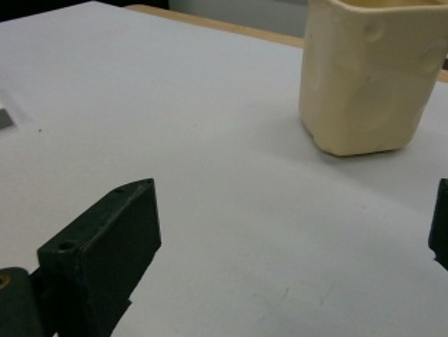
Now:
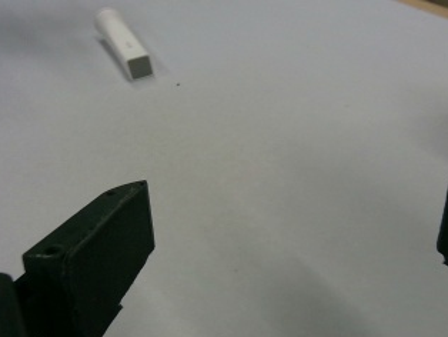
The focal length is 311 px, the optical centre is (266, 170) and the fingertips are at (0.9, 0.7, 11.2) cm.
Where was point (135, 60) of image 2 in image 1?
out of view
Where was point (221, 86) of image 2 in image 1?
[82, 125]
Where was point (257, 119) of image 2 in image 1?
[112, 148]
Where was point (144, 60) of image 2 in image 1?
[1, 113]
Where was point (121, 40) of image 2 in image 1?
out of view
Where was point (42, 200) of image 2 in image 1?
out of view
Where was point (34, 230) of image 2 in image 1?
out of view
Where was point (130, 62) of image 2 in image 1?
out of view
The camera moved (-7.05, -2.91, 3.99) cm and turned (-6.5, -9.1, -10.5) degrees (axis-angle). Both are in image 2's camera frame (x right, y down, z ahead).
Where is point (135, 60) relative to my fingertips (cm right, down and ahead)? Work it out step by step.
Match in image 1: out of view, so can't triangulate
Depth by eye ≈ 24.0 cm
Right of the camera = (x − centre x) × depth ÷ focal length = (135 − 266) × 24.0 ÷ 311 = -10.1 cm
Down from the camera = (y − centre y) × depth ÷ focal length = (60 − 170) × 24.0 ÷ 311 = -8.5 cm
Offset = (right, down, depth) − fingertips = (-10.1, -8.5, 24.0) − (0.9, 0.7, 11.2) = (-11.0, -9.2, 12.8) cm
If I closed now, would that point be between the fingertips? no
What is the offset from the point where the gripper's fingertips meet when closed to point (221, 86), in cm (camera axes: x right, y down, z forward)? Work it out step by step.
Match in image 1: (82, 125)
Lens distortion: small
Without the rotation = (82, 125) rotated by (6.5, 9.1, 10.5) degrees = (153, 66)
Parallax in x = 153 − 221 = -68 px
Pixels from centre = 153 − 266 = -113 px
Depth = (focal length × move right − pixels from centre × move ahead) ÷ parallax = (311 × (-7.05) − (-113) × 3.99) ÷ (-68) = (-2192.55 − (-450.87)) ÷ (-68) = -1741.68 ÷ (-68) = 25.6 cm
Right of the camera = (x − centre x) × depth ÷ focal length = (221 − 266) × 25.6 ÷ 311 = -3.7 cm
Down from the camera = (y − centre y) × depth ÷ focal length = (86 − 170) × 25.6 ÷ 311 = -6.9 cm
Offset = (right, down, depth) − fingertips = (-3.7, -6.9, 25.6) − (0.9, 0.7, 11.2) = (-4.6, -7.6, 14.4) cm
If I closed now, would that point be between the fingertips? no
